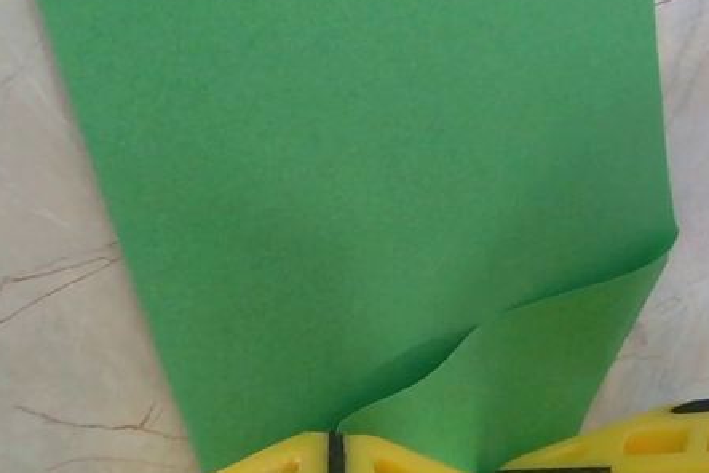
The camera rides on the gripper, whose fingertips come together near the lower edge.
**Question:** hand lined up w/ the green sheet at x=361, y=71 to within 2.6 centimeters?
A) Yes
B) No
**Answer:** B

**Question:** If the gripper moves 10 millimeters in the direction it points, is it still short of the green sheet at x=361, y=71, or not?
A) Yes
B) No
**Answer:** A

